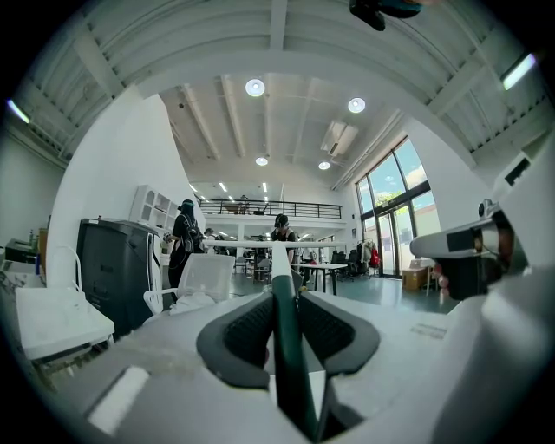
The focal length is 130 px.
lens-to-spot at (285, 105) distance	11.8 ft
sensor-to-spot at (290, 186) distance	21.0 ft
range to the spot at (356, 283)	11.4 ft
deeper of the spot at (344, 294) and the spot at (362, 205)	the spot at (362, 205)
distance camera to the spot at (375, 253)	13.2 ft
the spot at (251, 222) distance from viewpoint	19.2 ft
